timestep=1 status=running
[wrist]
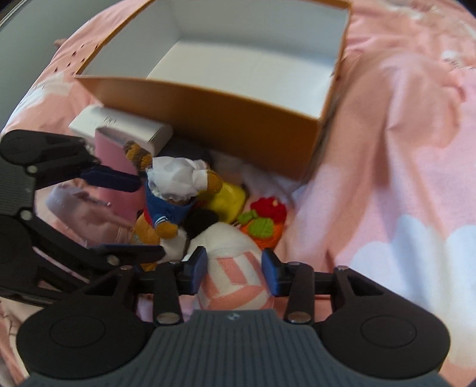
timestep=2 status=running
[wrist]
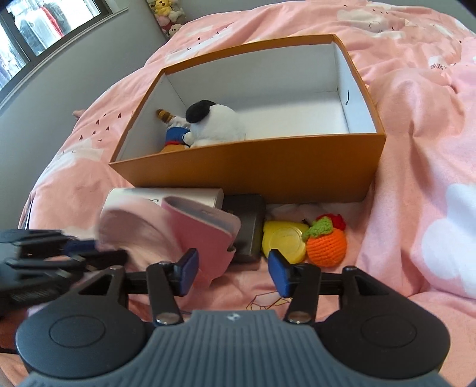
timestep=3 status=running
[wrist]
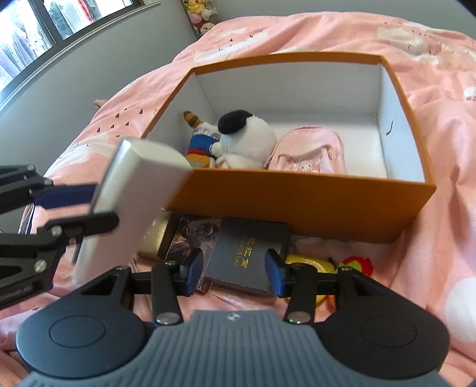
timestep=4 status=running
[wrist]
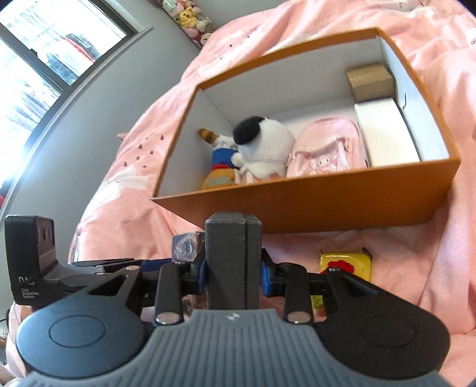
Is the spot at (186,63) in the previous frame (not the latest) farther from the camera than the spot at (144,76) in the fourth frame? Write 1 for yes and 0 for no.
0

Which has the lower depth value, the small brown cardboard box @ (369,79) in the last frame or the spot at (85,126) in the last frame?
the small brown cardboard box @ (369,79) in the last frame

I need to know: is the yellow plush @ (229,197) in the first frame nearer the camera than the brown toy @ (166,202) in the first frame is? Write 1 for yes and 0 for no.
0

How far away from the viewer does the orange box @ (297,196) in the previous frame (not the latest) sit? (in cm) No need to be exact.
17cm

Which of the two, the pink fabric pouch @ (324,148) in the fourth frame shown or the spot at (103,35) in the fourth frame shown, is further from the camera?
the spot at (103,35) in the fourth frame shown

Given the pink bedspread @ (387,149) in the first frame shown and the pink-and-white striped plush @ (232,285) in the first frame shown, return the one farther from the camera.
the pink bedspread

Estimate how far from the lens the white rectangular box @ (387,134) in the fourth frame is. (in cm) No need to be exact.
20cm

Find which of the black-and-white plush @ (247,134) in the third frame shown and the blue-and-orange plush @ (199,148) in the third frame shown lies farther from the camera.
the blue-and-orange plush

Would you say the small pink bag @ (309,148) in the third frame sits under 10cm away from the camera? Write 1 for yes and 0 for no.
0

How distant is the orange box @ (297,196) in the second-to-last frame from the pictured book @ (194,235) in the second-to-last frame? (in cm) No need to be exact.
14cm

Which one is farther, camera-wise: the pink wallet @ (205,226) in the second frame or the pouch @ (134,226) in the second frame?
the pink wallet

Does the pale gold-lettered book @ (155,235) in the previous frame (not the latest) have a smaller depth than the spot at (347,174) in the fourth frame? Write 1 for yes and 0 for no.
0

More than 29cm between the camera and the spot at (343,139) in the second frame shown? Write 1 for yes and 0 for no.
0

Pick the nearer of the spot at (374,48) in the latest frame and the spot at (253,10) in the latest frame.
the spot at (374,48) in the latest frame

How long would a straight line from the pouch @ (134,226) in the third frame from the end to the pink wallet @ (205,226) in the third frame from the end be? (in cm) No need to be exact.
6cm

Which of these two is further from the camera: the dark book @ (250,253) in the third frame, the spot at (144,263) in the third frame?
the spot at (144,263) in the third frame

